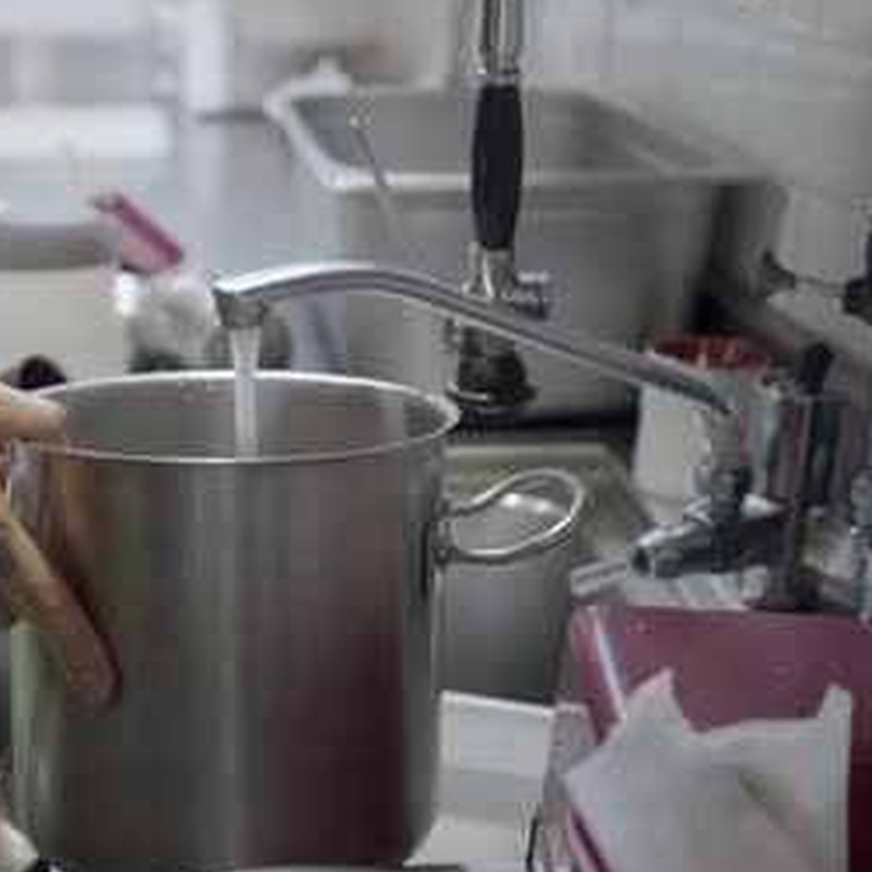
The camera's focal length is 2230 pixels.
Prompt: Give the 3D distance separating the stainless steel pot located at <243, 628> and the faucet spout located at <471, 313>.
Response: 1.0 feet

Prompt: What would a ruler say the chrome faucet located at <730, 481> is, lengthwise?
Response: 1.4 feet

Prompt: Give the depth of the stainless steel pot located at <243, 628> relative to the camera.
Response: 3.2 feet

